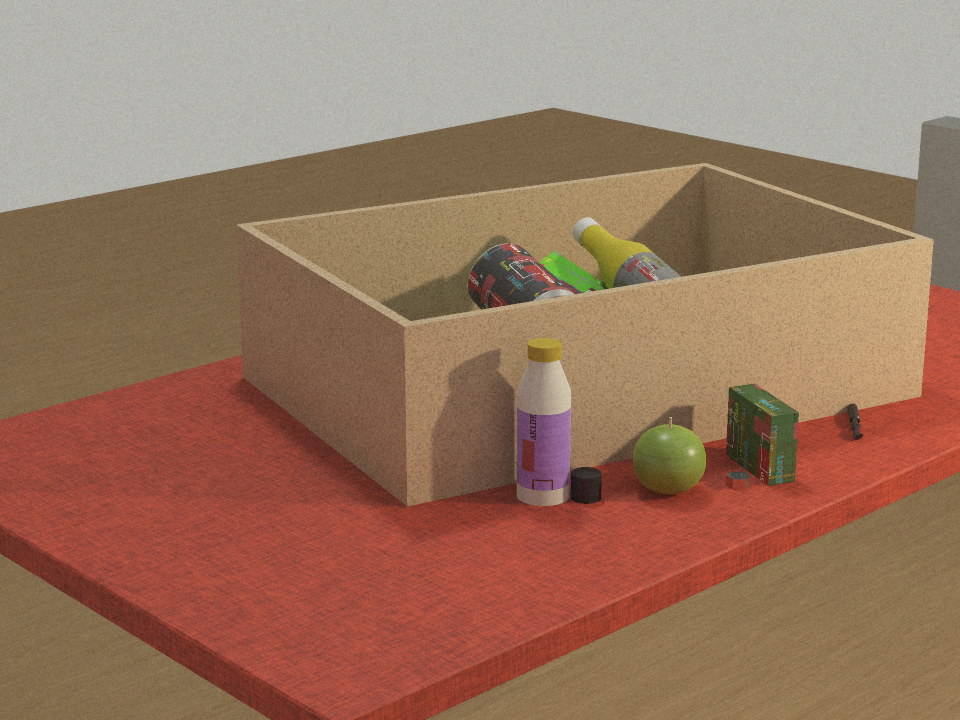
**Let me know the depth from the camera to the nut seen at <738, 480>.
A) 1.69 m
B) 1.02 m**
A) 1.69 m

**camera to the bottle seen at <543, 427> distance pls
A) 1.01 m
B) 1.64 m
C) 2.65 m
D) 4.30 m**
B) 1.64 m

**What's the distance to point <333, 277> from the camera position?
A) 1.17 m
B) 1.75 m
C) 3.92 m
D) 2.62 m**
B) 1.75 m

